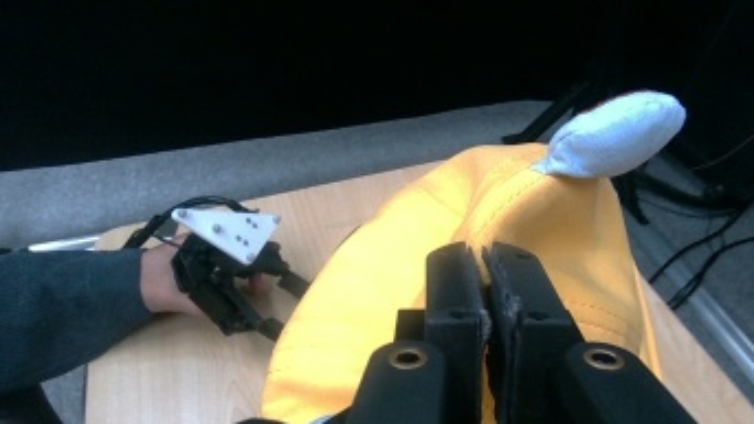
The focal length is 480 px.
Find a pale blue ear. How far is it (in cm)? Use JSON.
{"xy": [596, 150], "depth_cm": 11.2}
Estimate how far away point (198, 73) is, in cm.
136.8
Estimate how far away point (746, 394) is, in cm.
118.0
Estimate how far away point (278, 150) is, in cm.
160.5
